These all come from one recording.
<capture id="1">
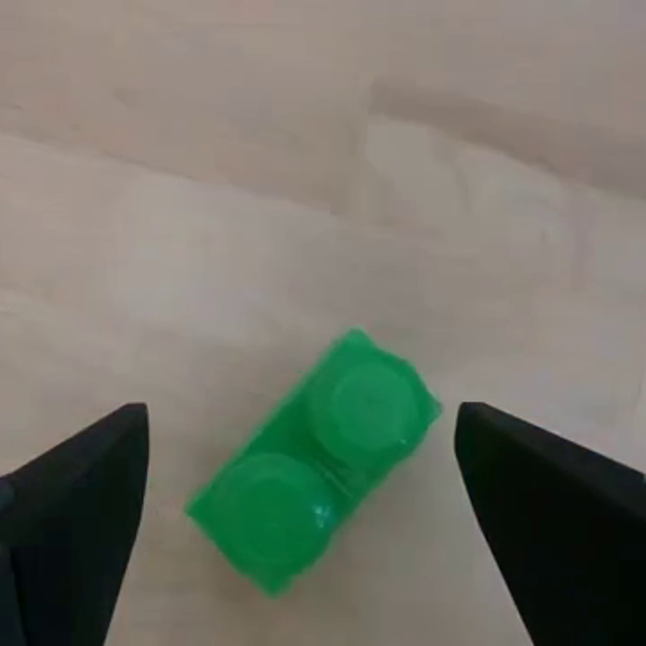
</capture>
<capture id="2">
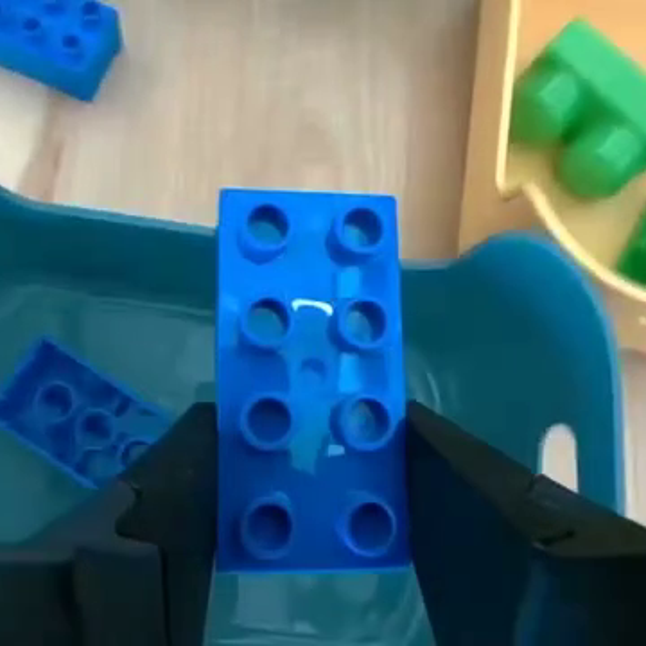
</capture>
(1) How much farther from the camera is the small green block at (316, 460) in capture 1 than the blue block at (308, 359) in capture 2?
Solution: 0.032 metres
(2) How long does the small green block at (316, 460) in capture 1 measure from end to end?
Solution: 0.056 metres
